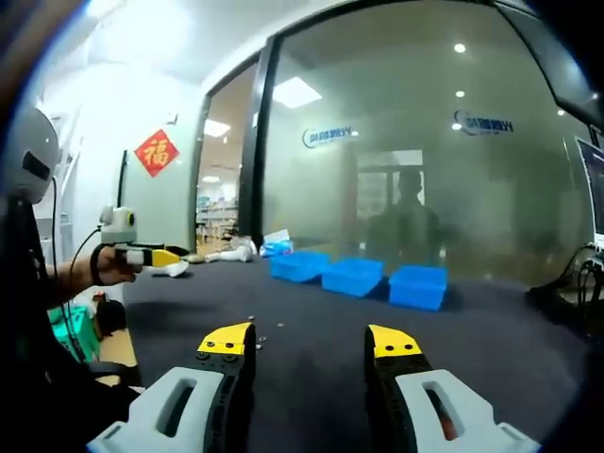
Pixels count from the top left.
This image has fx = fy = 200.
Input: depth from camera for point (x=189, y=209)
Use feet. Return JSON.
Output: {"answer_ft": 5.1}
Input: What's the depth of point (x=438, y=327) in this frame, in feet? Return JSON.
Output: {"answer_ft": 0.8}
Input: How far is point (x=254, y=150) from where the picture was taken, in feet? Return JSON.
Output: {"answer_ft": 3.2}
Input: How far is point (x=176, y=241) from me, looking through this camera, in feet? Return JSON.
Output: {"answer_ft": 4.8}
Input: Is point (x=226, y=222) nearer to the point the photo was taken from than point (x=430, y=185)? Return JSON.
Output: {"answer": false}
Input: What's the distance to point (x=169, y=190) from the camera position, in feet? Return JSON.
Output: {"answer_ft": 4.5}
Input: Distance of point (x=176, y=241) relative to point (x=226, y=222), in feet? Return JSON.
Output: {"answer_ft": 2.0}
